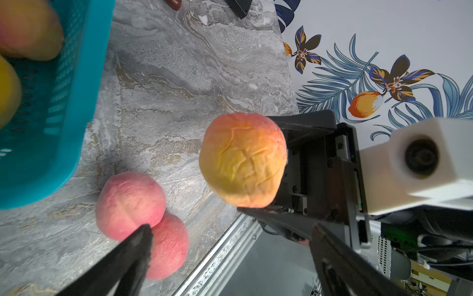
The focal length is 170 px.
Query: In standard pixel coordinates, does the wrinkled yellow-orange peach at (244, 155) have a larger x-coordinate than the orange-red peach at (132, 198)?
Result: yes
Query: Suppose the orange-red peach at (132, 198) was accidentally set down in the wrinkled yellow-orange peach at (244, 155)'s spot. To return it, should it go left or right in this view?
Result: left
